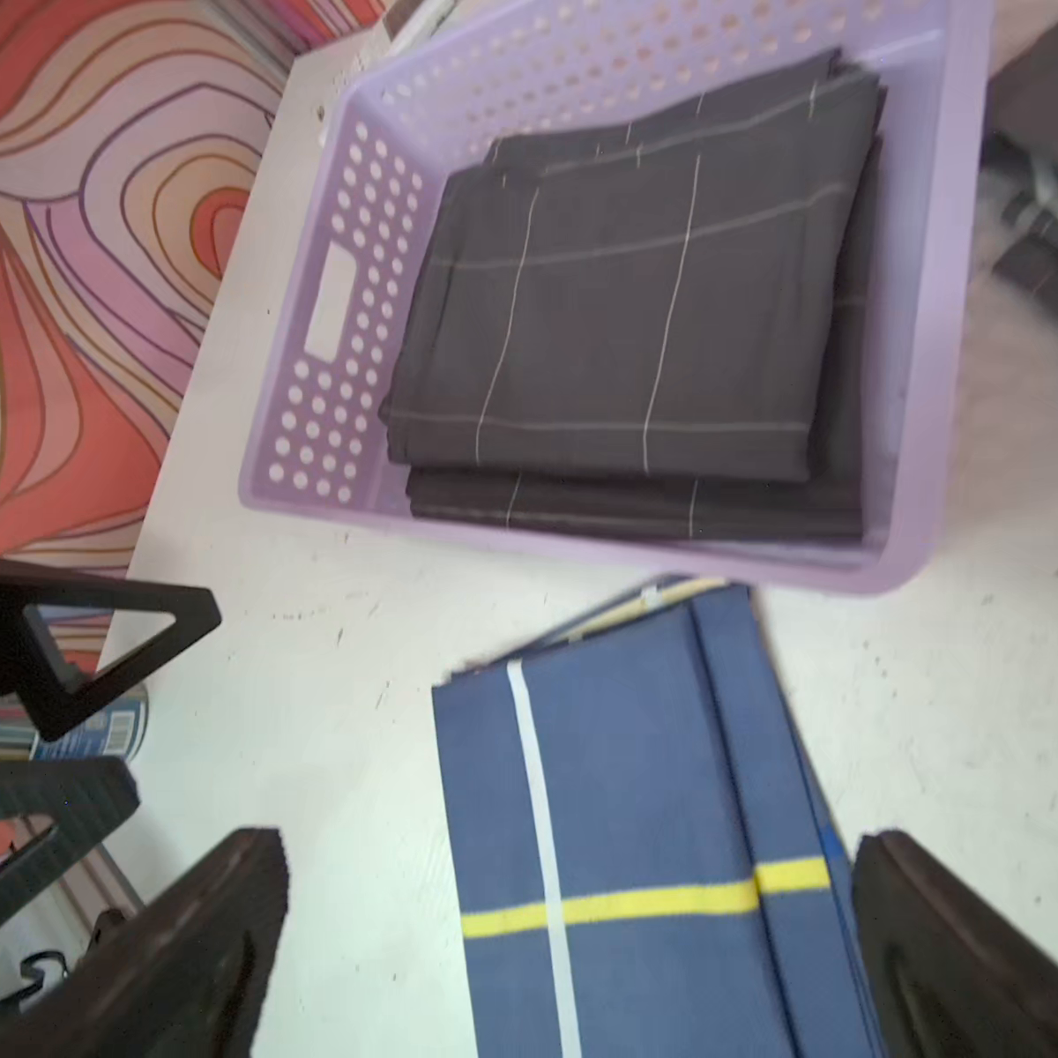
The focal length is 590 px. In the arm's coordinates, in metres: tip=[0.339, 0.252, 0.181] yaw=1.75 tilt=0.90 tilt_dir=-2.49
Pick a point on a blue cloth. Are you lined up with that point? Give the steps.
Blue cloth: at (698, 850)
Where the gripper would land if lowered straight down: (798, 786)
Error right in the image ~ -0.041 m
Error up in the image ~ -0.024 m
Image right, in the arm's axes = (cos(yaw), sin(yaw)) = (cos(1.75), sin(1.75)) = (-0.178, 0.984)
Image up, in the arm's axes = (-sin(yaw), cos(yaw)) = (-0.984, -0.178)
Move = error right * image right + error up * image up = -0.041 * (-0.178, 0.984) + (-0.024) * (-0.984, -0.178) = (0.031, -0.036) m
Target = tip + move = (0.339, 0.252) + (0.031, -0.036) = (0.370, 0.216) m
Length of the move = sqrt(0.031**2 + (-0.036)**2) = 0.048 m
Lined up (within 0.02 m)? 0.048 >= 0.02, so no
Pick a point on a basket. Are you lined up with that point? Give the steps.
Basket: at (551, 63)
Where the gripper would land if lowered straight down: (798, 786)
Error right in the image ~ -0.077 m
Error up in the image ~ 0.330 m
Image right, in the arm's axes = (cos(yaw), sin(yaw)) = (cos(1.75), sin(1.75)) = (-0.178, 0.984)
Image up, in the arm's axes = (-sin(yaw), cos(yaw)) = (-0.984, -0.178)
Move = error right * image right + error up * image up = -0.077 * (-0.178, 0.984) + 0.330 * (-0.984, -0.178) = (-0.311, -0.135) m
Target = tip + move = (0.339, 0.252) + (-0.311, -0.135) = (0.028, 0.117) m
Length of the move = sqrt((-0.311)**2 + (-0.135)**2) = 0.339 m
Lined up (within 0.02 m)? 0.339 >= 0.02, so no
